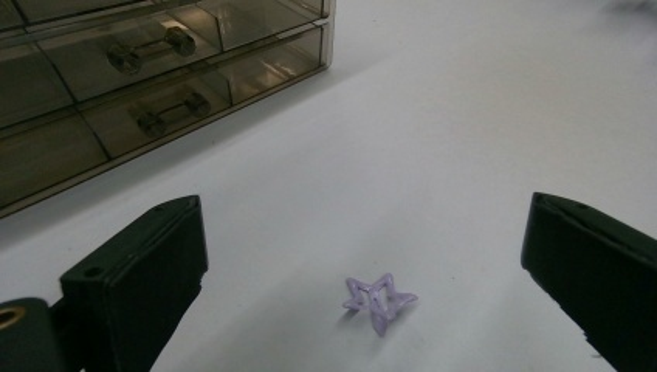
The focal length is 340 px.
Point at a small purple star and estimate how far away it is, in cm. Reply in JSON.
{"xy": [380, 299], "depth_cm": 13.9}
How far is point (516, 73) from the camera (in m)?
0.26
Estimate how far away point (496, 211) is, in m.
0.17
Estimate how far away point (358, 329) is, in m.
0.13
